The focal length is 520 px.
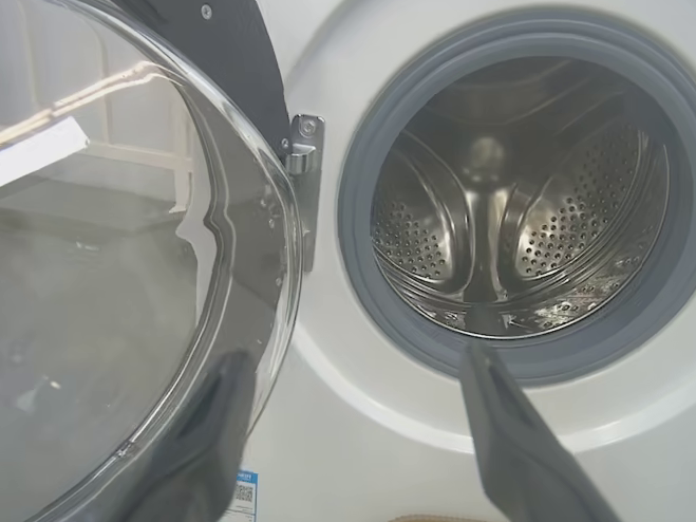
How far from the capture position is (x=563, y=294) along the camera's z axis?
49.0cm

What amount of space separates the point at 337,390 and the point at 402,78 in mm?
295

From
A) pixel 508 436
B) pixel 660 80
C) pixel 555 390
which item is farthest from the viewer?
pixel 555 390

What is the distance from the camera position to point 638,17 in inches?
14.18

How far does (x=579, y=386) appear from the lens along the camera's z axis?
1.642ft

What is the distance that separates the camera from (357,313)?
0.49 meters

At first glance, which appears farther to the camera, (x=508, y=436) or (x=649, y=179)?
(x=649, y=179)

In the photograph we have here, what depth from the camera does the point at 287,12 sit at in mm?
379

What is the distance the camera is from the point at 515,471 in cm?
8.1

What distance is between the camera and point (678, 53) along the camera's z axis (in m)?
0.37

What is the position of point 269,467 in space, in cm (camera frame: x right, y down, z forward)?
(-8.5, 22.5, 57.0)

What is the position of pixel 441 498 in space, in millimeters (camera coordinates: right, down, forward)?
(101, 255, 556)

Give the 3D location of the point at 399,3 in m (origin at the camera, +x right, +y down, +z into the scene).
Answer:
(0.037, -0.187, 0.380)

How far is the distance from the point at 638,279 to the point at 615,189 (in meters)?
0.09

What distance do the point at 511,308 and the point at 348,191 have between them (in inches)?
8.03

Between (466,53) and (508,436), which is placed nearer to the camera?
(508,436)

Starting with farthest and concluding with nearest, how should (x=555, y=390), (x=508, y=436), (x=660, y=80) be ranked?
(x=555, y=390), (x=660, y=80), (x=508, y=436)

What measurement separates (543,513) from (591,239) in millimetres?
438

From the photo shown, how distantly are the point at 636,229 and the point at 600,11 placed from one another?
0.19 meters

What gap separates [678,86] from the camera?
374mm

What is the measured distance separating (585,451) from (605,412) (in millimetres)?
44

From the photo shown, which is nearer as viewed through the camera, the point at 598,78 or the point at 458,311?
the point at 598,78

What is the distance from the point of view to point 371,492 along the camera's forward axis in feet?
1.86
